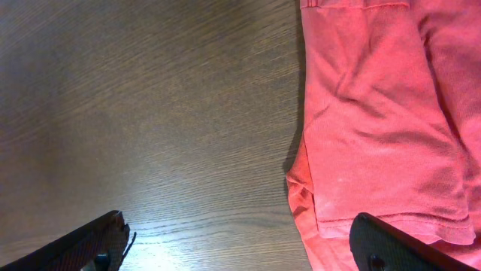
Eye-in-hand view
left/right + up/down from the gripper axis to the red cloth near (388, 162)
0.118m right / 0.028m down

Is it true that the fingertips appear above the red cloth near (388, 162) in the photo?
No

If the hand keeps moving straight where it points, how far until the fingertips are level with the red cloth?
Around 0.094m

